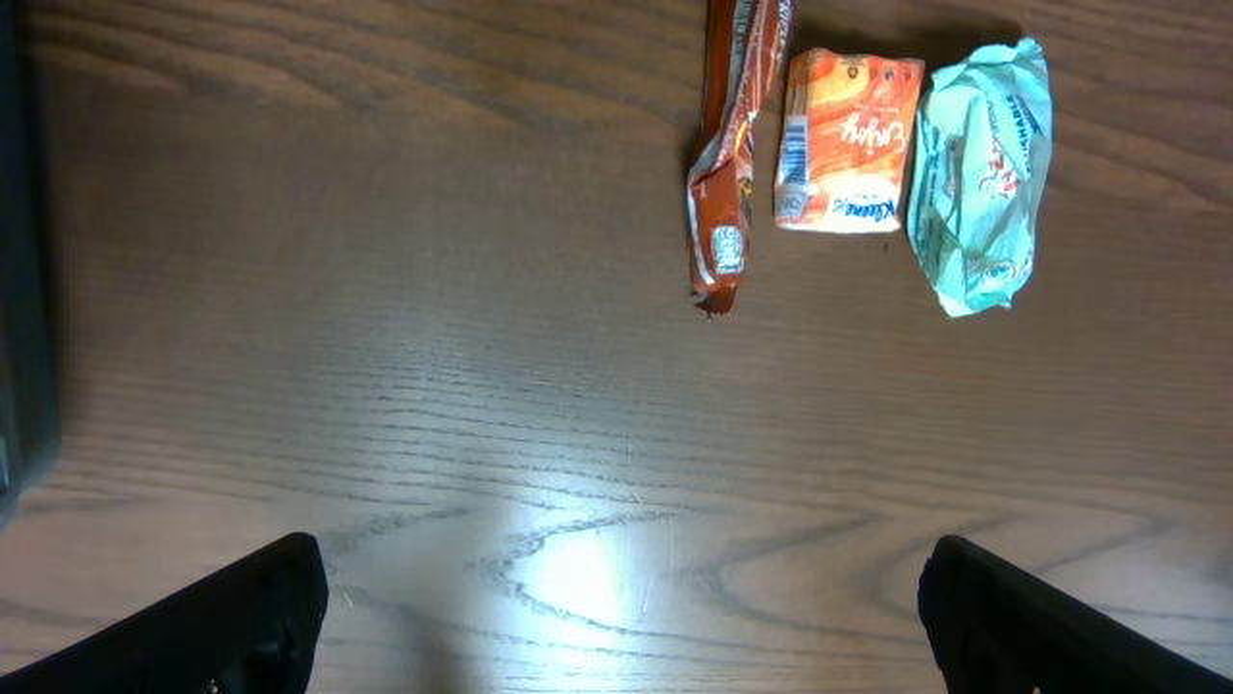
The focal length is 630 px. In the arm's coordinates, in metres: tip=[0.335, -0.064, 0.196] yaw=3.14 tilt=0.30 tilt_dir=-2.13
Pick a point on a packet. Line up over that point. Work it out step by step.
Packet: at (854, 93)
Where the gripper would land: (549, 332)
Offset right in the picture ≈ 0.125 m
Offset up in the picture ≈ 0.104 m
Picture right, in the arm's axes = (cos(yaw), sin(yaw)) = (cos(3.14), sin(3.14)) = (-1.000, 0.002)
Picture up, in the arm's axes = (-sin(yaw), cos(yaw)) = (-0.002, -1.000)
Move = offset right × picture right + offset up × picture up = 0.125 × (-1.000, 0.002) + 0.104 × (-0.002, -1.000) = (-0.125, -0.104) m
Target = tip + move = (0.335, -0.064) + (-0.125, -0.104) = (0.210, -0.168) m
Length of the move = √((-0.125)² + (-0.104)²) = 0.163 m
Lined up to begin with (within 0.02 m)? 0.163 ≥ 0.02, so no
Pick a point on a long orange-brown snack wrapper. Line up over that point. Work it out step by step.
Long orange-brown snack wrapper: at (760, 27)
Where the gripper would land: (549, 332)
Offset right in the picture ≈ 0.082 m
Offset up in the picture ≈ 0.126 m
Picture right, in the arm's axes = (cos(yaw), sin(yaw)) = (cos(3.14), sin(3.14)) = (-1.000, 0.002)
Picture up, in the arm's axes = (-sin(yaw), cos(yaw)) = (-0.002, -1.000)
Move = offset right × picture right + offset up × picture up = 0.082 × (-1.000, 0.002) + 0.126 × (-0.002, -1.000) = (-0.082, -0.126) m
Target = tip + move = (0.335, -0.064) + (-0.082, -0.126) = (0.253, -0.190) m
Length of the move = √((-0.082)² + (-0.126)²) = 0.150 m
Lined up to begin with (within 0.02 m)? 0.150 ≥ 0.02, so no
